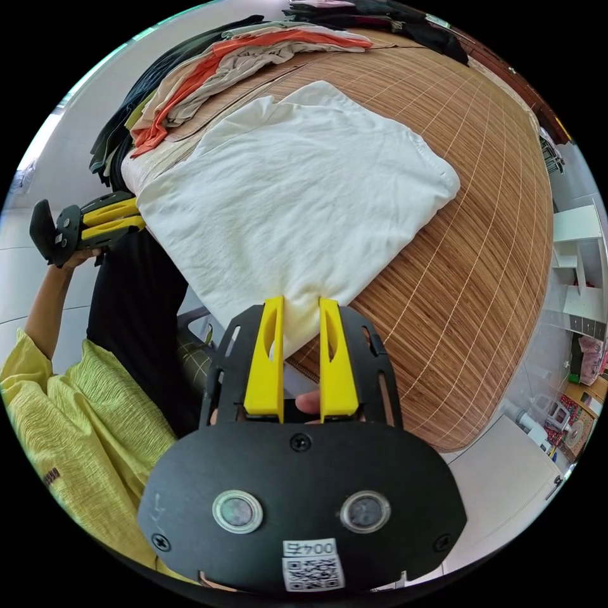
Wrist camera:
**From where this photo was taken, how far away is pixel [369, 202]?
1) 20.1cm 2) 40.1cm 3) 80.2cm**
1)

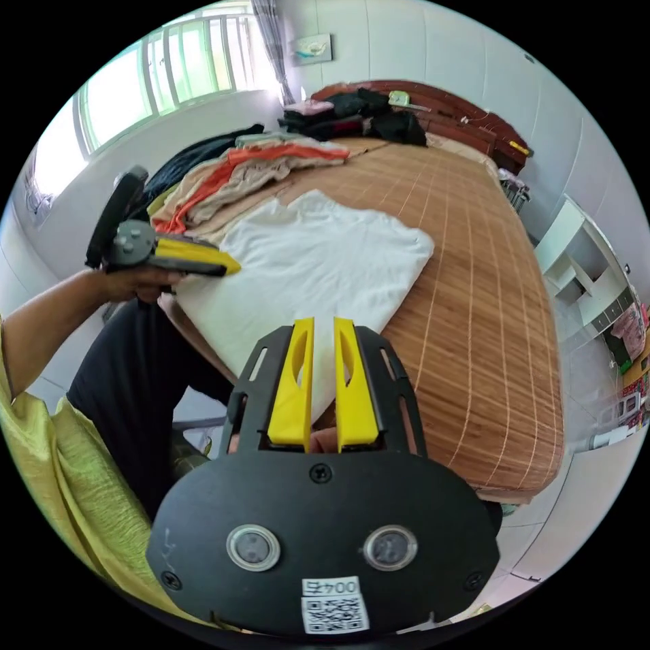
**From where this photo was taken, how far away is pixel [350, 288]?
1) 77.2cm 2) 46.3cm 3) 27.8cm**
3)

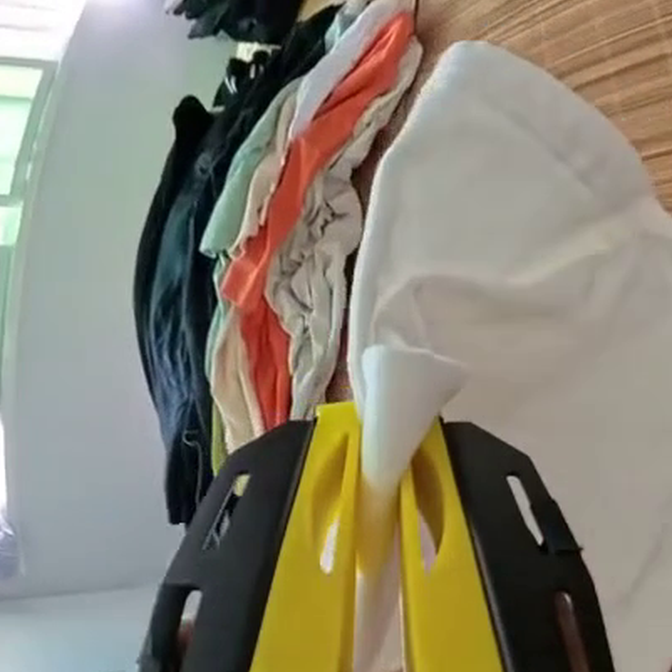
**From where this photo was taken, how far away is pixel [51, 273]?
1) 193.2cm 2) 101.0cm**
1)

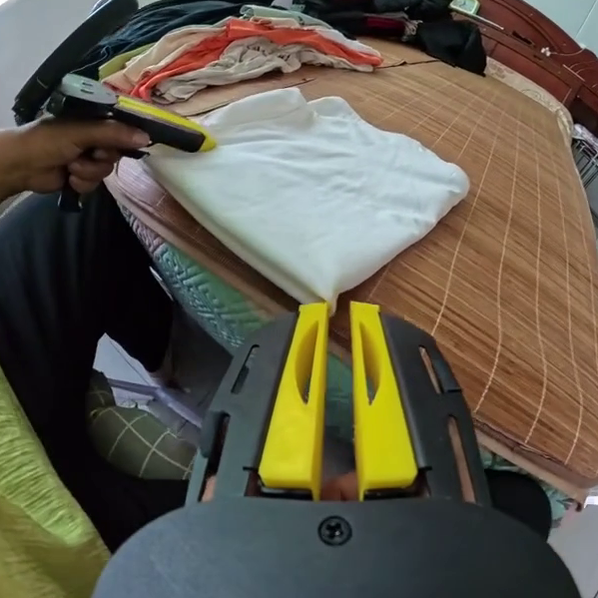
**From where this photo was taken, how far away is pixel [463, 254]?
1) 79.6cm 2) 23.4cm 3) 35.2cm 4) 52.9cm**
3)

